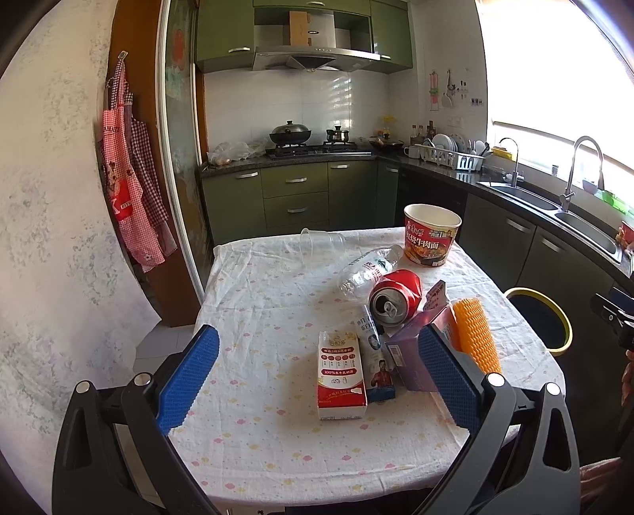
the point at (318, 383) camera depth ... 25 cm
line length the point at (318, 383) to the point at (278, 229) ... 156 cm
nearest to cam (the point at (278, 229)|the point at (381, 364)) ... The point at (381, 364)
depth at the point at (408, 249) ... 52 cm
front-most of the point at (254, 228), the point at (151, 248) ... The point at (151, 248)
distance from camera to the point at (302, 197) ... 167 cm
